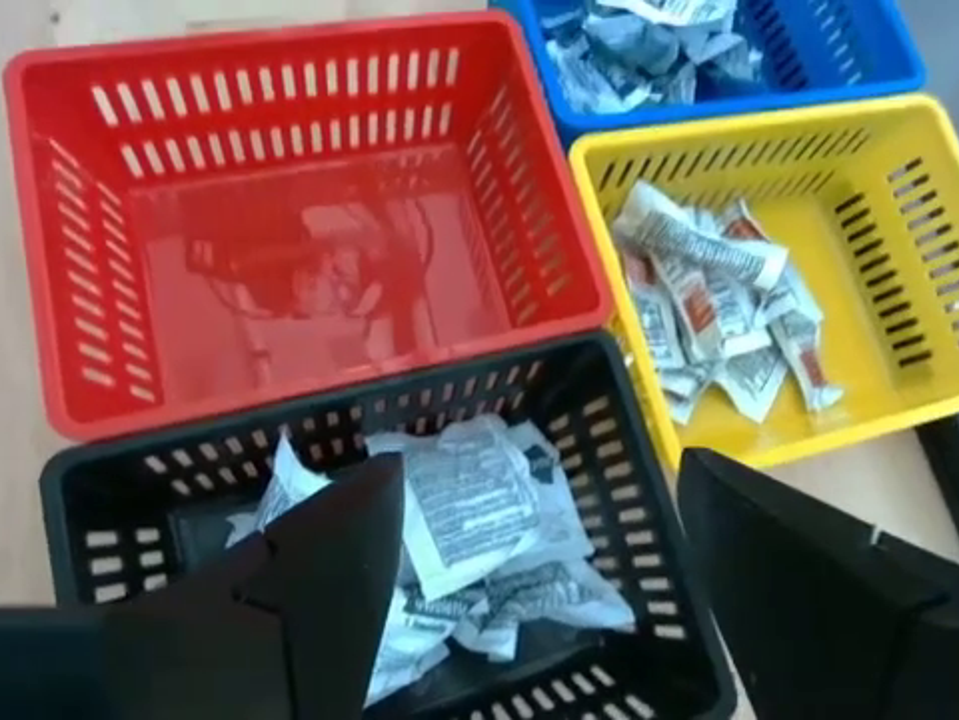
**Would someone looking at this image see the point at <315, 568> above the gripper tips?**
No

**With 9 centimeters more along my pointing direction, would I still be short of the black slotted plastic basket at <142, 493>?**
No

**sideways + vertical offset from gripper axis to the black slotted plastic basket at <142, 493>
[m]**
left by 0.11, down by 0.04

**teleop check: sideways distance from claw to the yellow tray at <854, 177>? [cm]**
right by 15

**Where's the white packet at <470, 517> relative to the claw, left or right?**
left

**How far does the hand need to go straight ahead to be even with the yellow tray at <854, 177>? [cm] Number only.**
18

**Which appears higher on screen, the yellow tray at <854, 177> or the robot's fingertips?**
The yellow tray at <854, 177>

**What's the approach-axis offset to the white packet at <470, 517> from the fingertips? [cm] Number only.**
7

